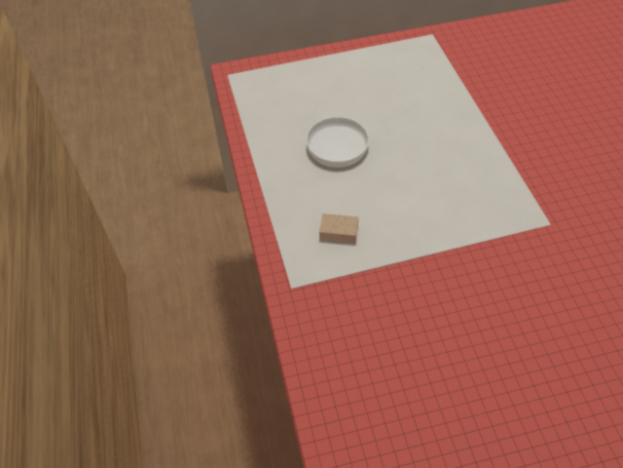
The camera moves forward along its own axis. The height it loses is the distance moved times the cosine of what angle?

about 37 degrees

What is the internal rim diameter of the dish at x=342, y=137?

about 0.10 m

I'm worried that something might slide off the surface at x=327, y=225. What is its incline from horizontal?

about 0 degrees

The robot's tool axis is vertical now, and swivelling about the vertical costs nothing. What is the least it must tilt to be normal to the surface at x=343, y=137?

about 0 degrees

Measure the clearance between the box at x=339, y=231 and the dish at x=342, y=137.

about 0.11 m

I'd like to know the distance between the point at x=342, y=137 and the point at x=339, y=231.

about 0.22 m

